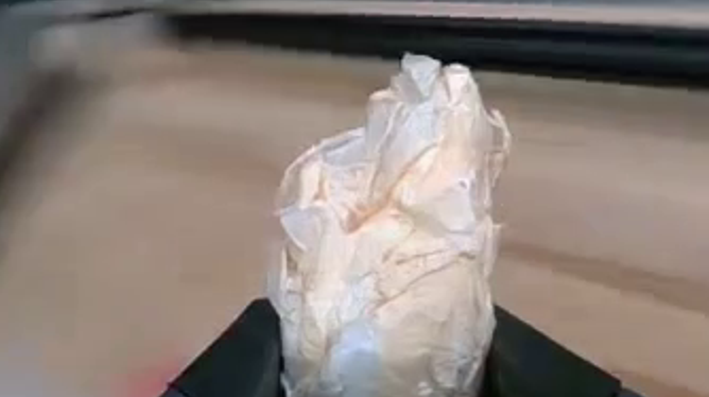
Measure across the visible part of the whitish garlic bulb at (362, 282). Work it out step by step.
True span ~ 3.0 cm
Edge pixels: (275, 275), (491, 293)
Apparent span = sqrt((491 - 275)**2 + (293 - 275)**2) = 217 px
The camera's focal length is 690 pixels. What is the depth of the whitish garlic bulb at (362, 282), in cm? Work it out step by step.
Distance from the camera = focal length * true span / apparent span = 690 * 3.0 / 217 = 9.5 cm
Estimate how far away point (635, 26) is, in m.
0.306
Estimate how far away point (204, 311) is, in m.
0.381
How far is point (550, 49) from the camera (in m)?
0.326
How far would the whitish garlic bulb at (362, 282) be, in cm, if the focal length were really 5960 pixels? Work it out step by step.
Distance from the camera = focal length * true span / apparent span = 5960 * 3.0 / 217 = 82.4 cm
